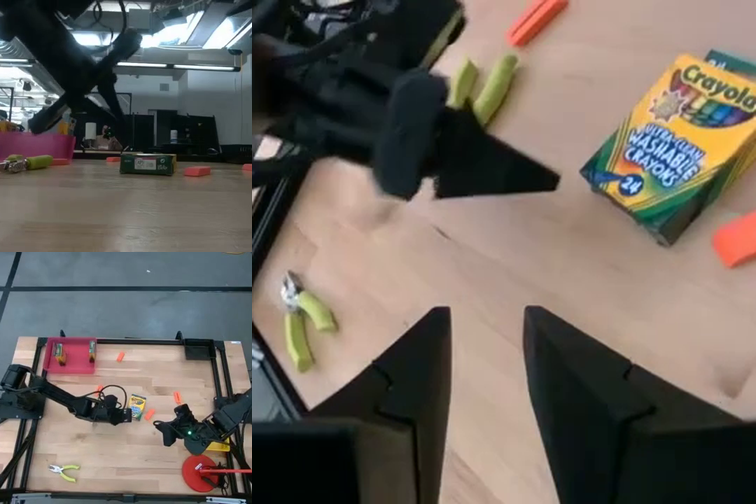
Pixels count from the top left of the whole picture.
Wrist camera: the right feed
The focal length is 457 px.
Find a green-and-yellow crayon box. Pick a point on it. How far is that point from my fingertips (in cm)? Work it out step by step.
Where the fingertips would meet: pixel (492, 326), depth ≈ 10.9 cm
Green-and-yellow crayon box: pixel (703, 127), depth ≈ 26.3 cm
Ahead = object depth − fingertip depth = 26.3 − 10.9 = 15.4 cm
Right of the fingertips ≈ 13.8 cm
Down from the fingertips ≈ -8.8 cm
Total distance = √(ahead² + right² + down²) = √(15.4² + 13.8² + (-8.8)²) = 22.5 cm
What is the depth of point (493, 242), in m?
0.372
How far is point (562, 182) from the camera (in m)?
0.344
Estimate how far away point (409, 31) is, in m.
0.252
